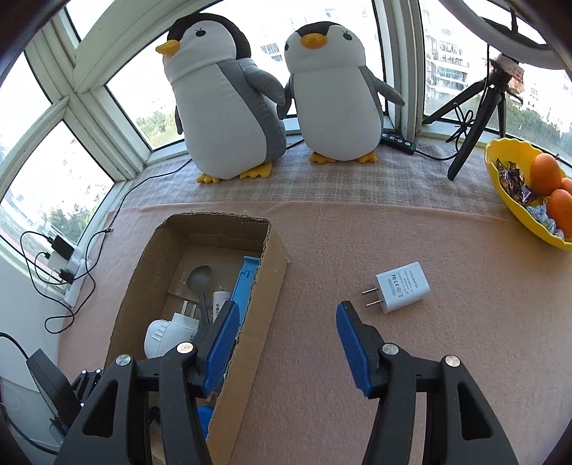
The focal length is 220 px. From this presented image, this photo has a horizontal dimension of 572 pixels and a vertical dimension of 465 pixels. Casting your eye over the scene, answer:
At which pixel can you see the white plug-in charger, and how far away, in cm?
(400,292), 17.5 cm

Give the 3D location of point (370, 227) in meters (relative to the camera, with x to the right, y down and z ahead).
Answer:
(0.096, -0.025, 0.243)

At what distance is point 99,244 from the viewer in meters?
0.417

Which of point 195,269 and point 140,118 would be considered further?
point 140,118

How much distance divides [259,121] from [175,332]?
0.947 feet

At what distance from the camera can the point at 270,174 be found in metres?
0.342

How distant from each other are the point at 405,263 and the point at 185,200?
14.58 inches

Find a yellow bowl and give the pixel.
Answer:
(508, 200)

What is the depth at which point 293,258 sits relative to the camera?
25.0 centimetres

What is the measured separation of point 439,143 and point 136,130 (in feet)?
2.406

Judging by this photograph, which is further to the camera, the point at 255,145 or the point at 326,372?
the point at 255,145

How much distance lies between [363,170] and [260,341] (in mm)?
263

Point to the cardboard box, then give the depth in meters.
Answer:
(266,283), 0.192 meters

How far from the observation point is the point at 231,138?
293 mm

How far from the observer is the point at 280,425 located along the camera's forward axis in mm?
161

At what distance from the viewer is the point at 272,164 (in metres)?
0.355

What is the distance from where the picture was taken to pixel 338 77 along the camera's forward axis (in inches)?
7.90

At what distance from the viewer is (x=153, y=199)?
16.66 inches

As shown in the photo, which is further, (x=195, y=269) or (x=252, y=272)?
(x=195, y=269)

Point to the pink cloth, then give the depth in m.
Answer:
(358,250), 0.233 m

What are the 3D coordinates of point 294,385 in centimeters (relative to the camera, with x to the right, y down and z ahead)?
(0.7, 12.8, 18.0)
